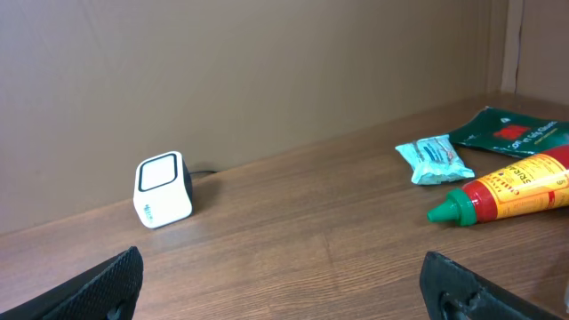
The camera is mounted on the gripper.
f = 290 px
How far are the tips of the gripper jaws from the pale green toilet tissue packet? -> The Euclidean distance from the gripper fingertips to the pale green toilet tissue packet is 38.7 cm.
